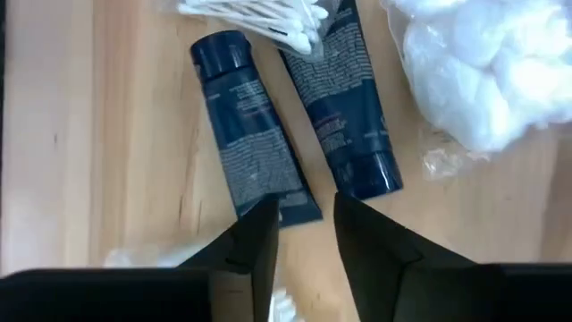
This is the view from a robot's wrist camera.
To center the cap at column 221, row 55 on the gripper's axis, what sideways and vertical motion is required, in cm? 4.0 centimetres to the left; 5.4 centimetres up
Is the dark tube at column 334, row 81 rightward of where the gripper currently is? Yes
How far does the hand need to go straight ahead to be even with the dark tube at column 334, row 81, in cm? 3.9 centimetres
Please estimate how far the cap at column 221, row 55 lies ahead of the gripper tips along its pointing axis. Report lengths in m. 0.044 metres
